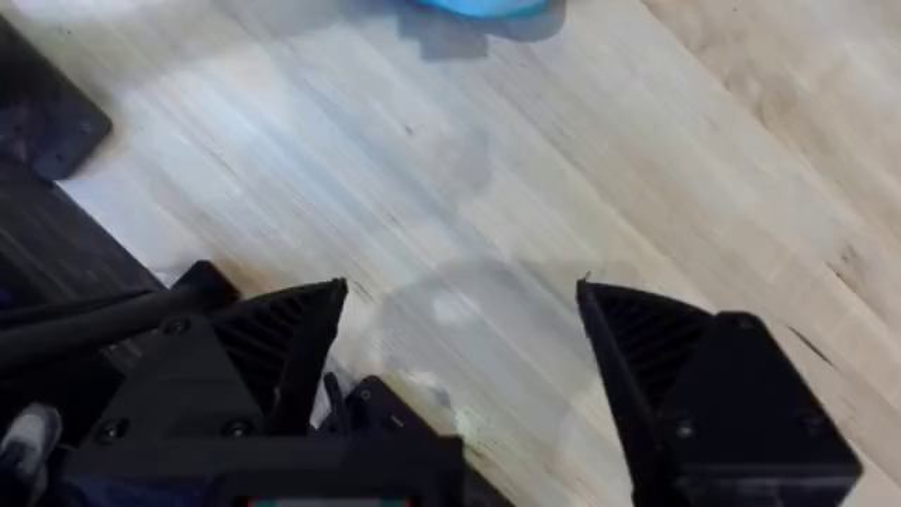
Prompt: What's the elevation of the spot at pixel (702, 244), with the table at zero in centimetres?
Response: Its height is 0.0 cm.

